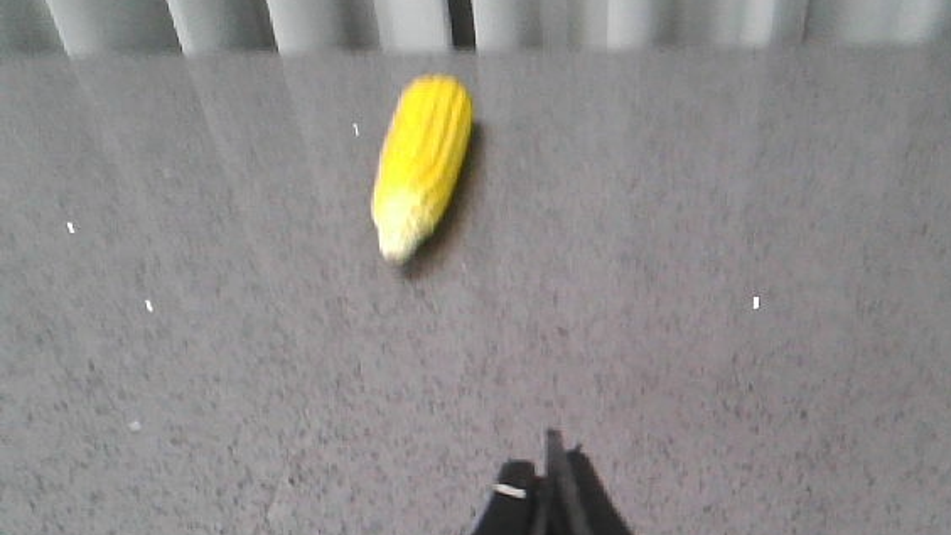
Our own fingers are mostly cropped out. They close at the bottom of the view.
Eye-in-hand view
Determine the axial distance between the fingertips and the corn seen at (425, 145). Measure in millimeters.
Looks like 407 millimeters.
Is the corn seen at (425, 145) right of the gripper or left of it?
I'm going with left.
